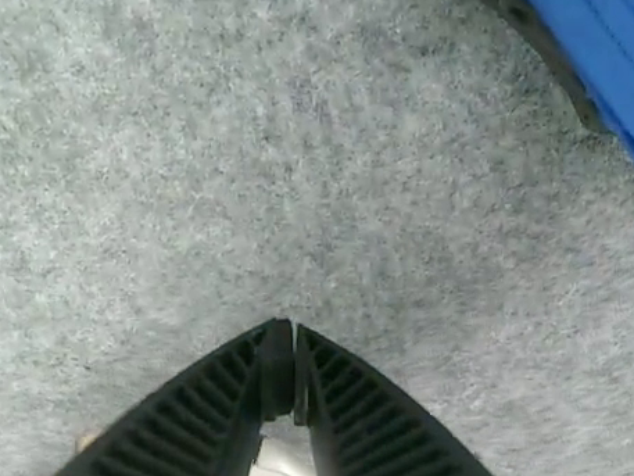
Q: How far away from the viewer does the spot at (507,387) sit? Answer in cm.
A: 24.1 centimeters
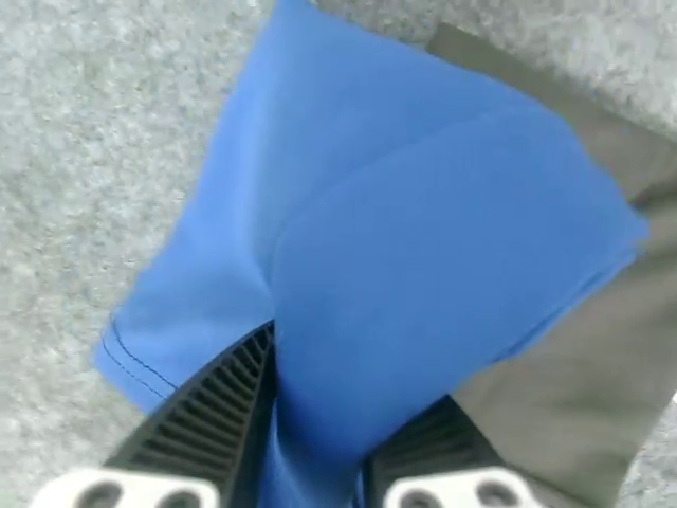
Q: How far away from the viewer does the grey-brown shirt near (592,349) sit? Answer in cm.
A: 19.2 centimeters
